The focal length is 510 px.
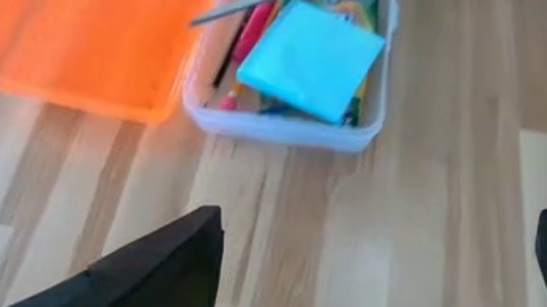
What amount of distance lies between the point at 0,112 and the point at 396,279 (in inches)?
11.78

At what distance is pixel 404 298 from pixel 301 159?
0.382 ft

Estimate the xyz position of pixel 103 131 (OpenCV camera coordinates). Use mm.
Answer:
(-118, -16, 379)

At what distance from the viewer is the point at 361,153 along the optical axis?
0.360m

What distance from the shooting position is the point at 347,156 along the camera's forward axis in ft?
1.180

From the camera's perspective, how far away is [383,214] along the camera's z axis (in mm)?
338

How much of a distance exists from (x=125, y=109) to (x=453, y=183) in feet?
0.760

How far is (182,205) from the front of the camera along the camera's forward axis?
1.148 ft

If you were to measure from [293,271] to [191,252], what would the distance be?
0.243 m

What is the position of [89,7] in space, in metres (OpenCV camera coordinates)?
(-0.143, -0.115, 0.422)

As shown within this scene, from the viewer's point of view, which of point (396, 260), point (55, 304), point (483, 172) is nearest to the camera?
point (55, 304)

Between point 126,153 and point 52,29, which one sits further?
point 52,29

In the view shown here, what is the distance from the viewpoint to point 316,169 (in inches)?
14.03

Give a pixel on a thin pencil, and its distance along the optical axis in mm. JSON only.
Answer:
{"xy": [224, 65], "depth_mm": 389}

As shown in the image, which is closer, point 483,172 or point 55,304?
point 55,304

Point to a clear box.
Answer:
[287,128]

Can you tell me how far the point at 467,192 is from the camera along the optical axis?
0.341 m

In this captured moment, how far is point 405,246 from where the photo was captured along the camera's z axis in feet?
1.071

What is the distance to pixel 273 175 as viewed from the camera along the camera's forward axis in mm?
356
